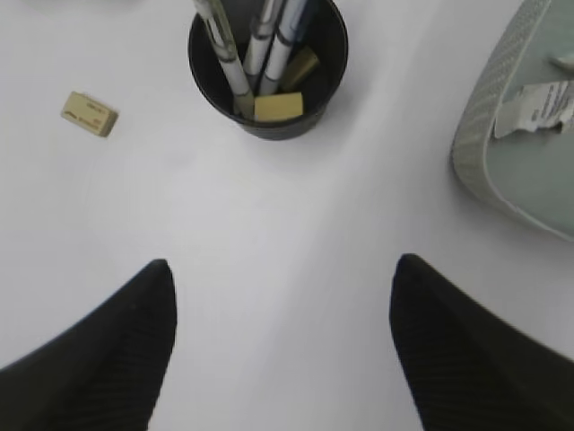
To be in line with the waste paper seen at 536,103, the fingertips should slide 17 cm to the right.
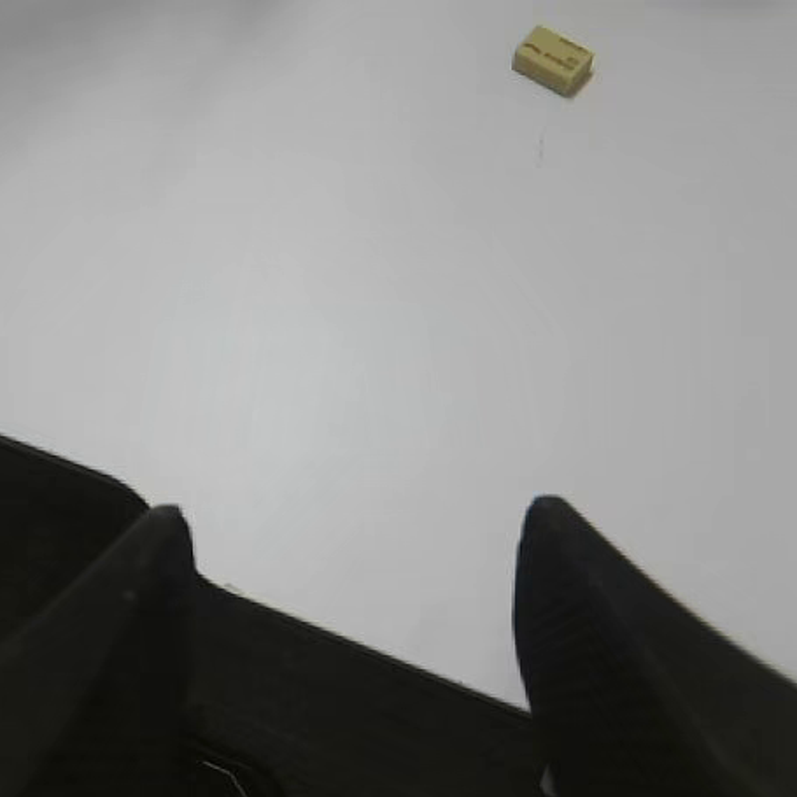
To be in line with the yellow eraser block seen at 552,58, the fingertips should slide 9 cm to the right.
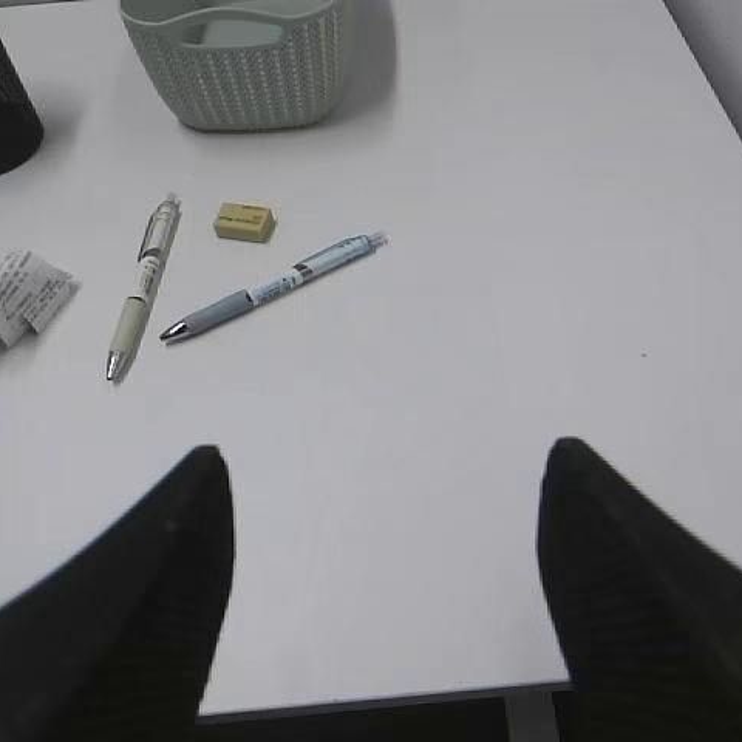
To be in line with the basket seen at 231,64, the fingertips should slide 9 cm to the left.
